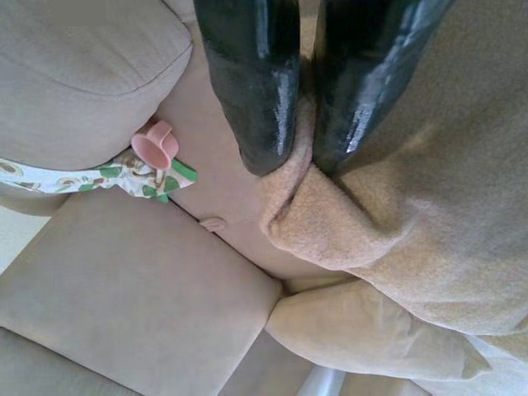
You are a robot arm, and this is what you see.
**Question:** dist the green-patterned cloth at (91, 176) to the pink cup at (157, 145)? (in cm) Roughly is fine. Tell me briefly.
**Answer:** Roughly 15 cm.

**Question:** Can you tell whether the pink cup at (157, 145) is broader than 5 cm?
**Answer:** Yes.

**Question:** Depth of the pink cup at (157, 145) from the viewer? (in cm) Roughly is fine. Tell me briefly.
**Answer:** Maybe 50 cm.

